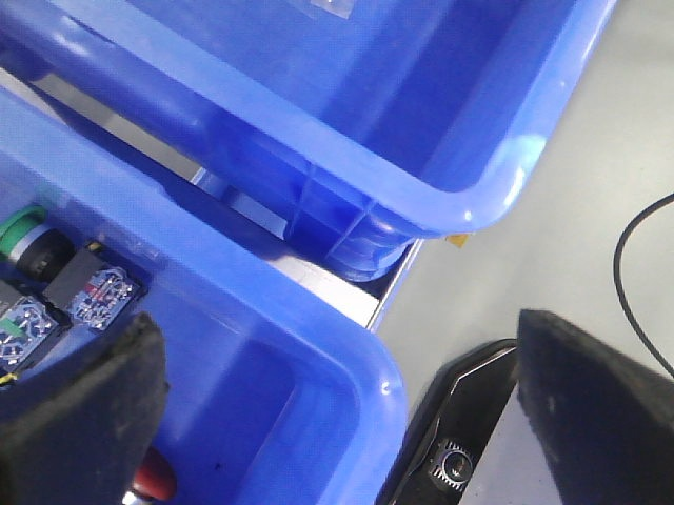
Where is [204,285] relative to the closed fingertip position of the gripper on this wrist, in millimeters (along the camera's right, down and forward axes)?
(-46, -14, 67)

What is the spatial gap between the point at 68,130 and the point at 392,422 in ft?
0.453

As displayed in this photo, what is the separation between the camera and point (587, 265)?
1095 mm

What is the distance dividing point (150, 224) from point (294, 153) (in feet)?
0.185

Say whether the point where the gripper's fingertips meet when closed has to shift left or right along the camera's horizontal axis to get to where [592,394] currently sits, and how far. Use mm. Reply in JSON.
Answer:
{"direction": "right", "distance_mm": 44}

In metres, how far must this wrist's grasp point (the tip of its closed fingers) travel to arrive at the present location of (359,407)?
0.052

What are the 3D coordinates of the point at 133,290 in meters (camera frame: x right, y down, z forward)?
(-0.109, 0.032, 0.278)

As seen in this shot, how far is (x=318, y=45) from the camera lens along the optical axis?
368mm

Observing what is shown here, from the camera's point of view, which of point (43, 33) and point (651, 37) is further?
point (651, 37)

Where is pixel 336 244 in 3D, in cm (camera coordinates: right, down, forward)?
(-0.1, 0.7, 27.9)

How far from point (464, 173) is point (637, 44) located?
3.749 feet

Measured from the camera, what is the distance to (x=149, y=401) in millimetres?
111

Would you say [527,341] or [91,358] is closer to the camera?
[91,358]

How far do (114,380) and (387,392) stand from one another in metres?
0.092

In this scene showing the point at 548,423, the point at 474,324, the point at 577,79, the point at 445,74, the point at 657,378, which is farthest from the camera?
the point at 474,324

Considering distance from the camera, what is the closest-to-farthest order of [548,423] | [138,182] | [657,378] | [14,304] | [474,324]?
1. [657,378]
2. [548,423]
3. [138,182]
4. [14,304]
5. [474,324]

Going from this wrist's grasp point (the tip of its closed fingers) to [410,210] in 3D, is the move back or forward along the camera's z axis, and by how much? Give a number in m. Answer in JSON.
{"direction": "forward", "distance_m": 0.062}

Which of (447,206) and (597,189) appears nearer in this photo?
(447,206)

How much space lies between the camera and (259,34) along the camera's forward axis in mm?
361

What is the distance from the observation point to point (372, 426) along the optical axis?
0.161 m

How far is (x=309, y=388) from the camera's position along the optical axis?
0.272m

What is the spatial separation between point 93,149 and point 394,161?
0.748 ft

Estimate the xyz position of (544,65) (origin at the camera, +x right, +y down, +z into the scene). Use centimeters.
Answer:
(8.0, -6.4, 20.3)

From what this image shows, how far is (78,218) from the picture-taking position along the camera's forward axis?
0.828ft

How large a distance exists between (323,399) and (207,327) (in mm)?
107

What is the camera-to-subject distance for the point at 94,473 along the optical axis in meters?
0.089

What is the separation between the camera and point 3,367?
0.264m
